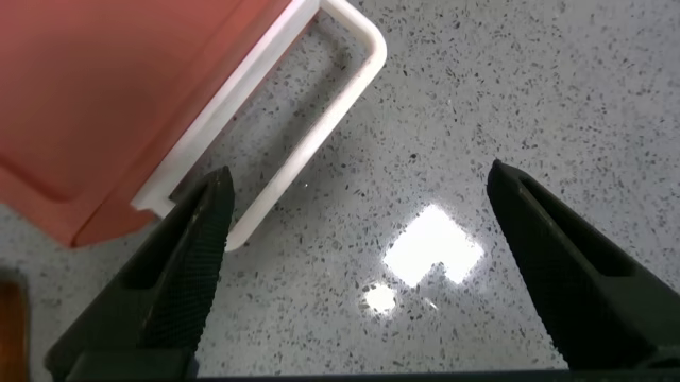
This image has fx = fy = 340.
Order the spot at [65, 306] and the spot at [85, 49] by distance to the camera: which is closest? The spot at [85, 49].
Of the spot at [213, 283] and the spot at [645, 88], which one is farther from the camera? The spot at [645, 88].
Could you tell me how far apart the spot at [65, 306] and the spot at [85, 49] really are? ~0.160 metres.
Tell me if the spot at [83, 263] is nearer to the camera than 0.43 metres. Yes.
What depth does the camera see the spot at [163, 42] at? ~0.146 metres.
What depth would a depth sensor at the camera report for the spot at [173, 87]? ~0.142 metres.
